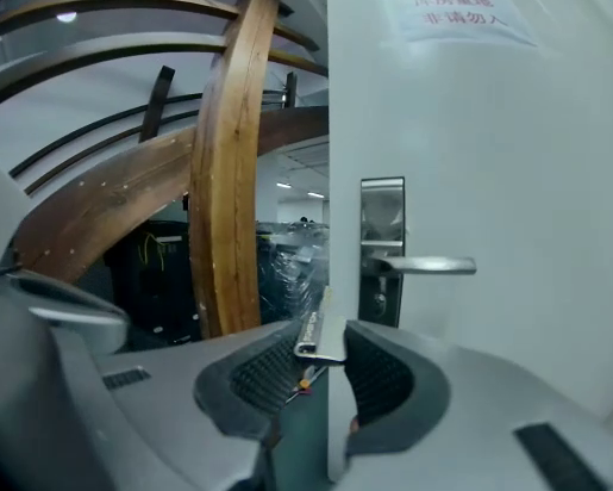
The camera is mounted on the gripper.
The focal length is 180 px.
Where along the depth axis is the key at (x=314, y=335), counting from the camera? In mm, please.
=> Depth: 100 millimetres.
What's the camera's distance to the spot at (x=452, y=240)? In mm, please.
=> The camera is 205 millimetres from the spot at (x=452, y=240).
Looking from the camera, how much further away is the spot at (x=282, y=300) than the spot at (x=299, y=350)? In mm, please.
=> It's 877 millimetres farther away.
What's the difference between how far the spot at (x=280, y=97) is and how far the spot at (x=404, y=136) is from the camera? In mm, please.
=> Roughly 2185 millimetres.
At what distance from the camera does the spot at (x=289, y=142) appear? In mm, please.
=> Depth: 861 millimetres.
